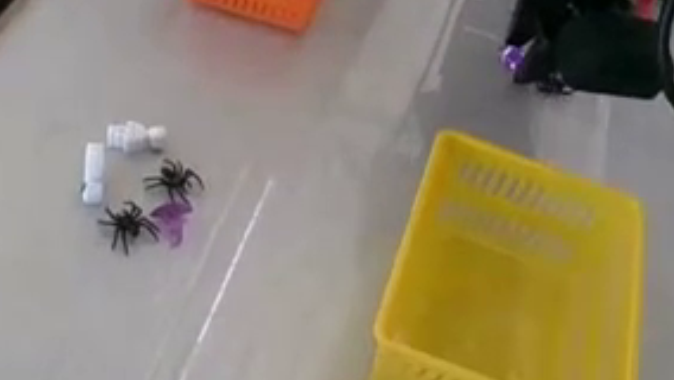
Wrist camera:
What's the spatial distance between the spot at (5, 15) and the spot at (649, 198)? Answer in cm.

43.6

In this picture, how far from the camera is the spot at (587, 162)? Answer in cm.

54.3

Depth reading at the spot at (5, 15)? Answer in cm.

50.7

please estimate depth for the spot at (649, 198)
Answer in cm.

53.2

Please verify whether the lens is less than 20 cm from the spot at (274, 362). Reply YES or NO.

NO

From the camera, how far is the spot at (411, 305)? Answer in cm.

41.3

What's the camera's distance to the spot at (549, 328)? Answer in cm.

42.9

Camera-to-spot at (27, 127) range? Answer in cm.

44.3

